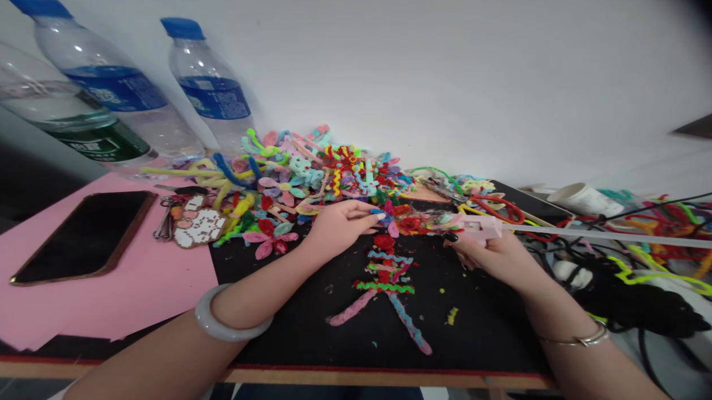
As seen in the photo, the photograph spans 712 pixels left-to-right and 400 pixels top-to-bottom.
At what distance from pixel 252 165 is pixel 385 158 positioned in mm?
234

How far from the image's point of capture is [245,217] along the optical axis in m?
0.247

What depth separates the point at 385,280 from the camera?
0.759ft

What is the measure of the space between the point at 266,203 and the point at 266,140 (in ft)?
0.505

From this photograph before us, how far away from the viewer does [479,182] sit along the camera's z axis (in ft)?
1.224

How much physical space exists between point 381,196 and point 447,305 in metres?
0.213

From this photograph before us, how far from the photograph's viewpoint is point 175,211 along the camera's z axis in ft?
0.798

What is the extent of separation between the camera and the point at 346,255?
0.255 metres

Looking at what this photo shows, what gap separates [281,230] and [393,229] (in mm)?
158

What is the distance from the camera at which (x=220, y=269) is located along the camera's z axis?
21.9cm

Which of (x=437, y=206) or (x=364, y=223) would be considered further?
(x=437, y=206)

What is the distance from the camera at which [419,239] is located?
295 millimetres

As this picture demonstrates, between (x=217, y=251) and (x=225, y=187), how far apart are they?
0.373 ft

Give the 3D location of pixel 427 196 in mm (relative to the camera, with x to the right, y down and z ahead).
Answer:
(146, -9, 370)

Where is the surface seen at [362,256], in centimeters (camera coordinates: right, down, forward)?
(1.0, 10.9, 25.7)

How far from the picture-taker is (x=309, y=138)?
0.968 feet

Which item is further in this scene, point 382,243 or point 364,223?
point 382,243

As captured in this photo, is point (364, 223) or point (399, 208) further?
point (399, 208)

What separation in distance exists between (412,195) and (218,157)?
0.317 meters

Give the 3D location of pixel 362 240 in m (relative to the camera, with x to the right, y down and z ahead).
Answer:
(0.010, 0.082, 0.274)

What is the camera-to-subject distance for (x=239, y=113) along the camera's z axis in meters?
0.248
